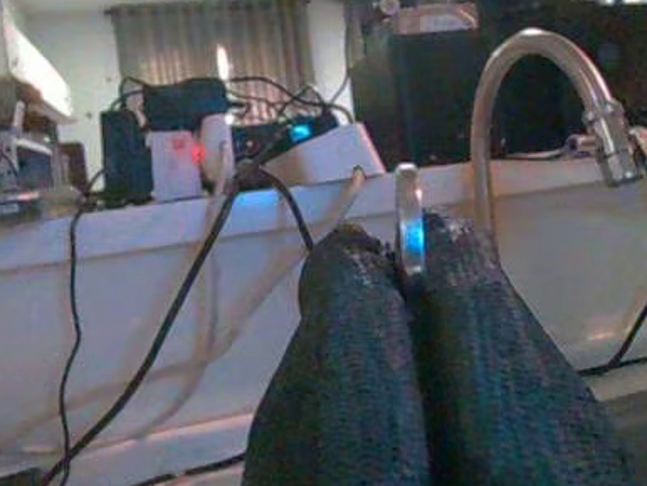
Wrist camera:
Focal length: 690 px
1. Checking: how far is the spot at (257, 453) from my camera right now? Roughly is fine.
Approximately 7 centimetres.
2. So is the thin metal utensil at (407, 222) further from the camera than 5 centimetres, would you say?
Yes.
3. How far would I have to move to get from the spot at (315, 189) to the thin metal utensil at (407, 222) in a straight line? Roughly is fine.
approx 49 centimetres
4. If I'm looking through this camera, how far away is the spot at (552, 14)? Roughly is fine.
74 centimetres, roughly.
